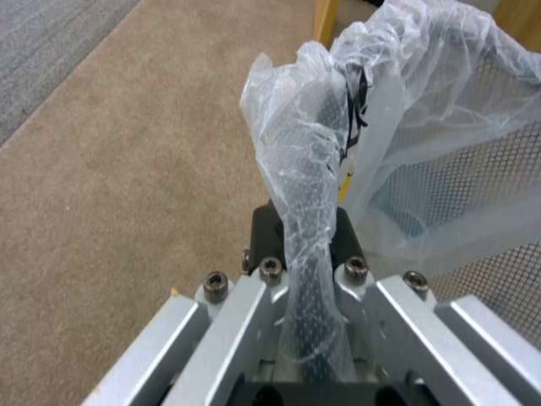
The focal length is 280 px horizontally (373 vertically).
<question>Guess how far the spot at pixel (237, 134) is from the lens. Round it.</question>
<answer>It's 60 centimetres away.</answer>
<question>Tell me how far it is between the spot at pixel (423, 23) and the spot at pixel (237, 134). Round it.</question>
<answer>50 centimetres or so.</answer>
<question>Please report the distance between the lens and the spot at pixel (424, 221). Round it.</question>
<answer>Close to 20 centimetres.</answer>
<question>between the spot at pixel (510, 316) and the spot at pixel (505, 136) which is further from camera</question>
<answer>The spot at pixel (510, 316) lies farther out.</answer>
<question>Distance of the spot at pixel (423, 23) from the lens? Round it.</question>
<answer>It's 13 centimetres away.</answer>
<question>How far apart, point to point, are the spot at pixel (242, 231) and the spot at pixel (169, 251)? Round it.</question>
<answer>Best guess: 12 centimetres.</answer>
